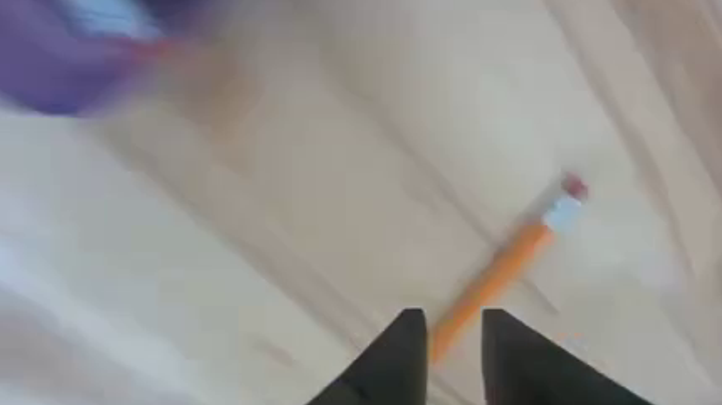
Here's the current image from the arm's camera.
How far does the orange pencil sit to either side of the jaws in cm?

3.8 cm to the right

Teleop check — nudging the hand 4.6 cm forward, would it still be short of the orange pencil?

yep

